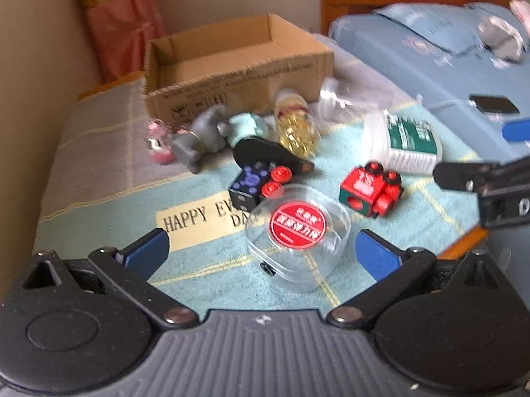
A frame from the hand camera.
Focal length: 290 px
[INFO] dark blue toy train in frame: yes
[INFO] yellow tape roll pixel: can't see any yellow tape roll
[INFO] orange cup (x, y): orange cup not visible
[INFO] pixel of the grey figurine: 197,140
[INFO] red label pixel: 299,232
